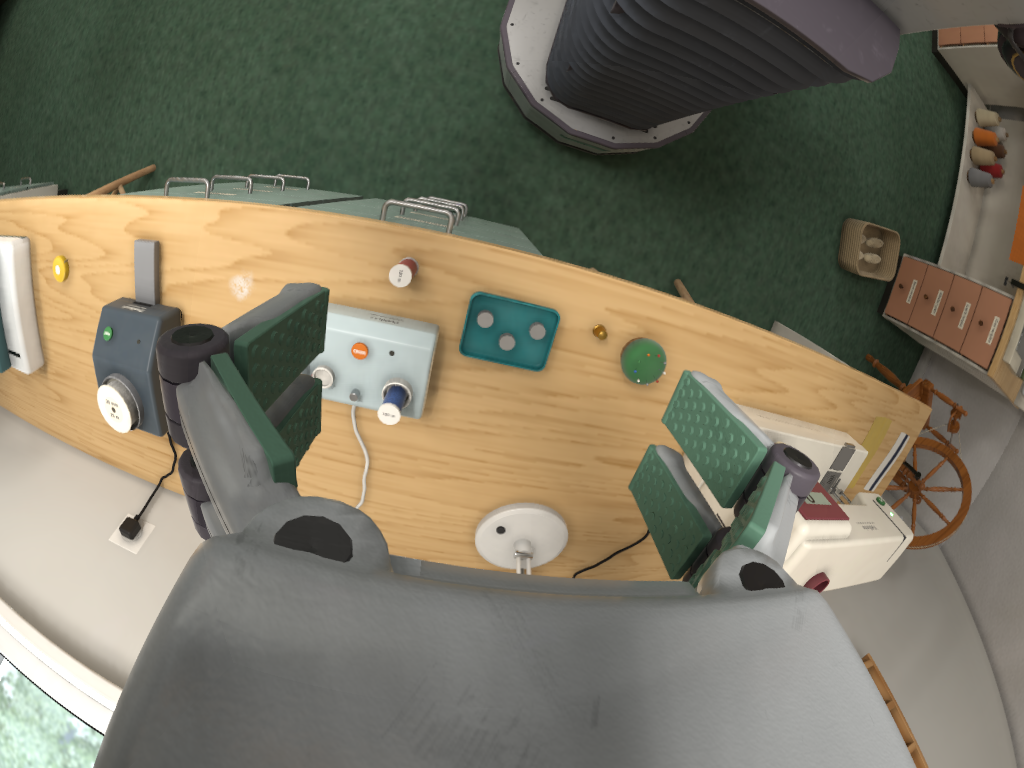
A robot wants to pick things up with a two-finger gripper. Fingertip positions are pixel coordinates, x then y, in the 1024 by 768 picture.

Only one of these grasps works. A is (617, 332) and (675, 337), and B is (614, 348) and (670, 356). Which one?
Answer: B

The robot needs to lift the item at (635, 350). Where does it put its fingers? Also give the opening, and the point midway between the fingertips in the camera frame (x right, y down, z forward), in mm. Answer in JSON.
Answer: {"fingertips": [[618, 378], [664, 339]], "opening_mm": 85, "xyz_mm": [180, -35, 553]}

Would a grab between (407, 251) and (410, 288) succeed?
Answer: Yes

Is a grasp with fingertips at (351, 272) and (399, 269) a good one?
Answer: No

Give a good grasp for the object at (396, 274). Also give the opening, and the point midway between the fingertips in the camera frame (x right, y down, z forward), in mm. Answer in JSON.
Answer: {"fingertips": [[392, 257], [418, 283]], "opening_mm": 46, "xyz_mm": [-129, -137, 476]}

